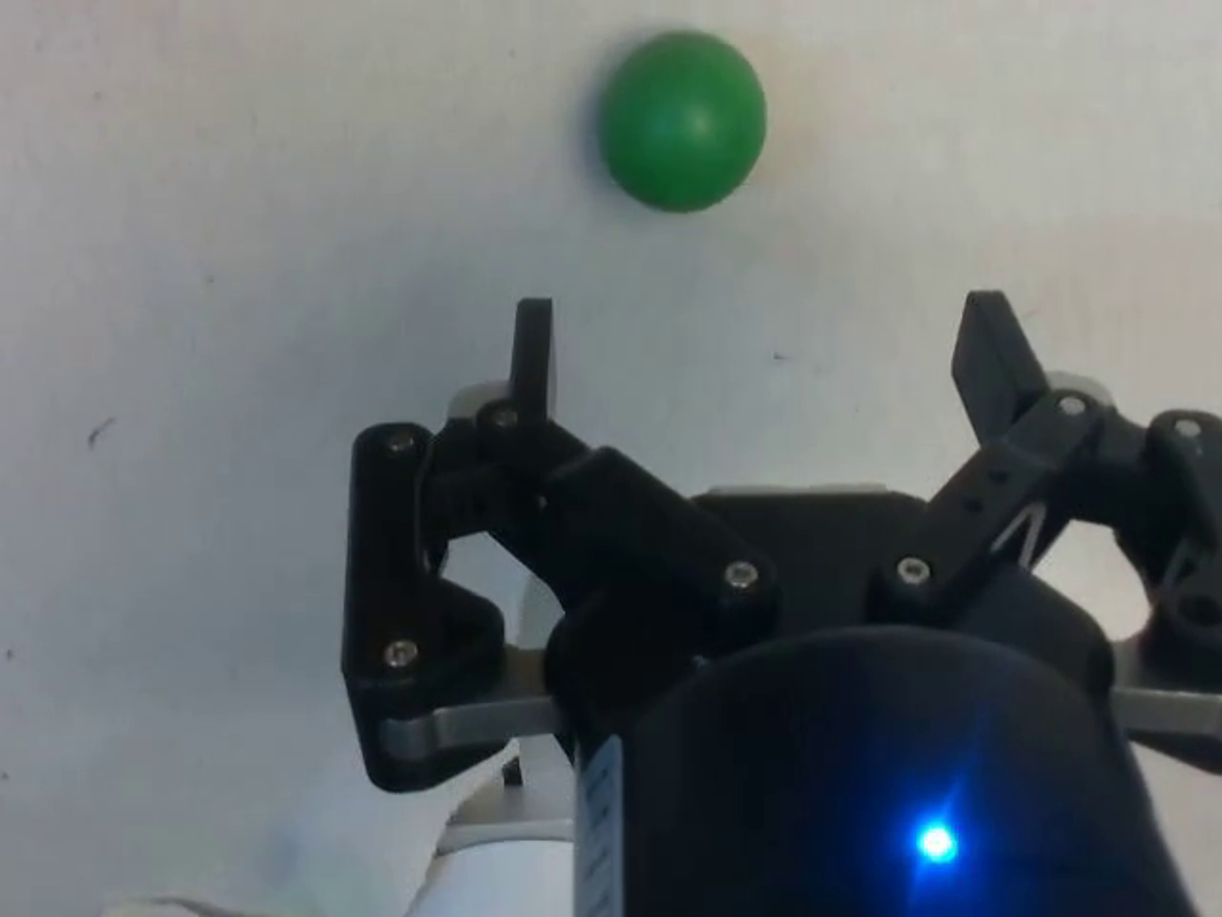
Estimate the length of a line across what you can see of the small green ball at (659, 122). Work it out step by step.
Actual size ≈ 4.3 cm
Edge pixels: (596, 122), (766, 122)
Size in pixels = 766 − 596 = 170 px
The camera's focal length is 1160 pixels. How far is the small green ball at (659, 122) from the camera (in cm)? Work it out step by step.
Depth = focal length × actual size / size in pixels = 1160 × 4.3 / 170 = 29.3 cm
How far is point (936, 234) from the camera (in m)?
0.349
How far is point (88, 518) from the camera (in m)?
0.416
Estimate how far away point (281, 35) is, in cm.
30.5
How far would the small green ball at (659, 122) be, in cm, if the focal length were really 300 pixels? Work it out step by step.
Depth = focal length × actual size / size in pixels = 300 × 4.3 / 170 = 7.6 cm
